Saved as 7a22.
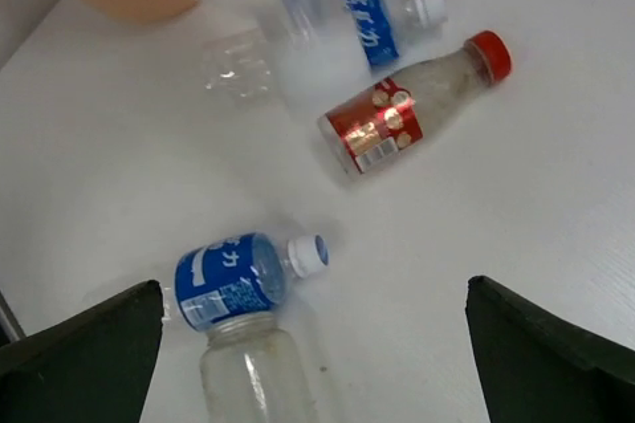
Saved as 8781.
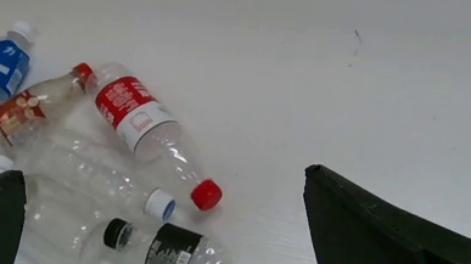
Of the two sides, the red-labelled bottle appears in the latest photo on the left.
